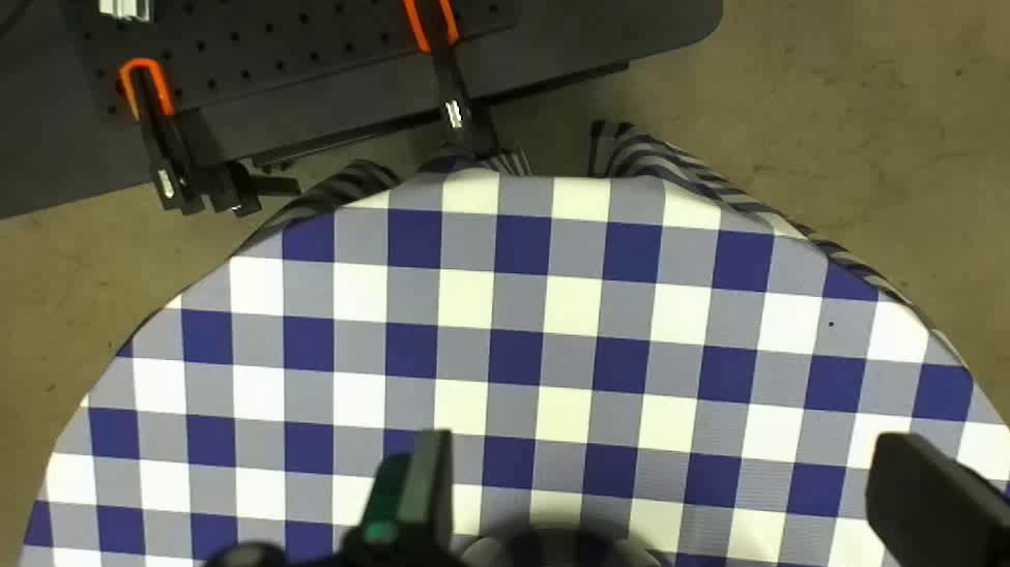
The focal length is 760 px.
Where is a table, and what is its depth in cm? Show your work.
Location: (565, 340)
Endpoints: (42, 482), (980, 387)
Size in pixels = √((980 − 42)² + (482 − 387)²) = 943 px
True size ≈ 75.7 cm
Distance = focal length × true size ÷ size in pixels = 760 × 75.7 ÷ 943 = 61.0 cm
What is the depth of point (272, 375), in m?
0.604
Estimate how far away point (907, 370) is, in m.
0.570
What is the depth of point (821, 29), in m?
1.205
